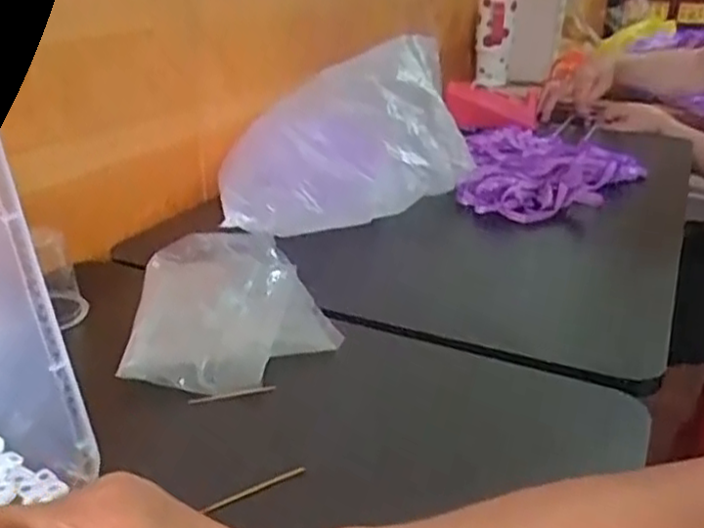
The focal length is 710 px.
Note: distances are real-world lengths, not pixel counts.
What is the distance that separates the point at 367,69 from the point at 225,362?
412 mm

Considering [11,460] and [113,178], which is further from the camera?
[113,178]

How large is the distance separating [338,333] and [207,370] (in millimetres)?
100

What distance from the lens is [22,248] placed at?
326 mm

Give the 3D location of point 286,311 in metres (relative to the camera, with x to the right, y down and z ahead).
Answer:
(-0.051, 0.037, 0.552)

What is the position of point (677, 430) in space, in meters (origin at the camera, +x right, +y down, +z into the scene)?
(0.598, 0.307, 1.314)

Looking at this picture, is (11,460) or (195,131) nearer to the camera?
(11,460)

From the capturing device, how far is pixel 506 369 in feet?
1.671

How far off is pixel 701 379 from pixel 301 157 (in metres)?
0.850

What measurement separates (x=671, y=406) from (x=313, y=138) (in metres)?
0.901

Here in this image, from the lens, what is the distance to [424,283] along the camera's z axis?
0.811m

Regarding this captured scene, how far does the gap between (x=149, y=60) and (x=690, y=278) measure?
2.846ft

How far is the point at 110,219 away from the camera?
75.3cm

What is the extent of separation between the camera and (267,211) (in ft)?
2.166

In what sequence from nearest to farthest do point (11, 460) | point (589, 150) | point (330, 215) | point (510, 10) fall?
point (11, 460) → point (330, 215) → point (589, 150) → point (510, 10)

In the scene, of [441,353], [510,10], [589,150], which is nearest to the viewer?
[441,353]

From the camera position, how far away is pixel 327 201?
68.7 cm

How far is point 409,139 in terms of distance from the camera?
729mm

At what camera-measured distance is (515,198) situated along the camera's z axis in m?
0.803

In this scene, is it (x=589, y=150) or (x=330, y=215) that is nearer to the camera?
(x=330, y=215)

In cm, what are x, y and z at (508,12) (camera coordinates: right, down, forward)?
(28.7, -46.0, 130.5)

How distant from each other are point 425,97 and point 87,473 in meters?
0.559

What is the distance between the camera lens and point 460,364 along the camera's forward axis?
517 millimetres
